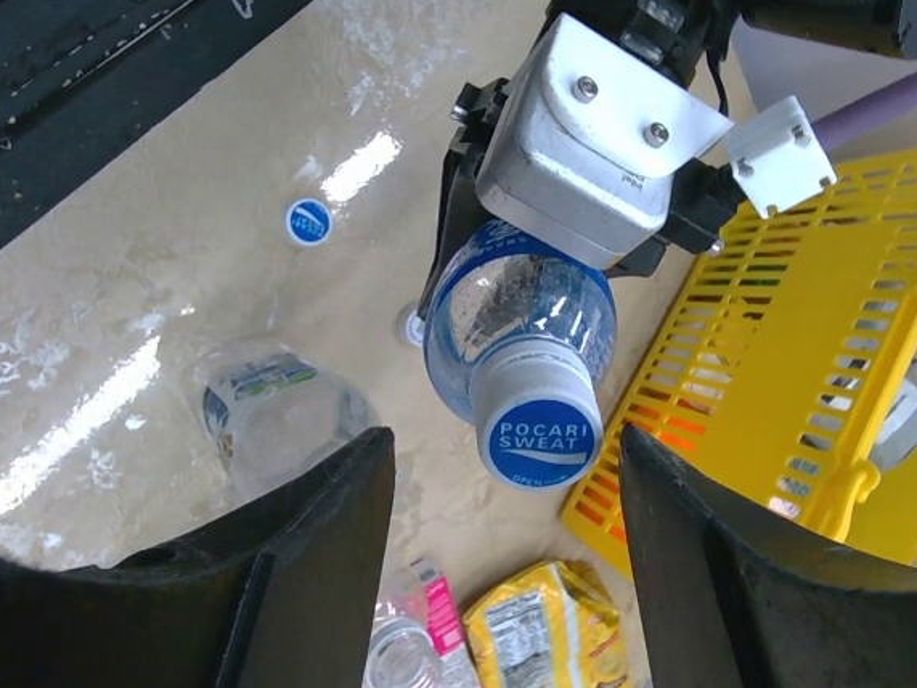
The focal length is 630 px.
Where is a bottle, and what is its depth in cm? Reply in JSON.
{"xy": [521, 319], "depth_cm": 16.7}
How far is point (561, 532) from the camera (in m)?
0.584
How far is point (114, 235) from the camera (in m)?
0.343
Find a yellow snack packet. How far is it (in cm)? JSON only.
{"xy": [546, 643], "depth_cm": 54.6}
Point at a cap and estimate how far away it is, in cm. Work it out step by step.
Pixel: (535, 404)
Endpoints: (527, 340), (547, 487)
Span in the image = √((547 − 527)² + (487 − 340)²) = 148 px
True span ≈ 3.6 cm
Depth = focal length × true span ÷ span in the image = 630 × 3.6 ÷ 148 = 15.3 cm
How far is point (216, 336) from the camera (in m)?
0.383
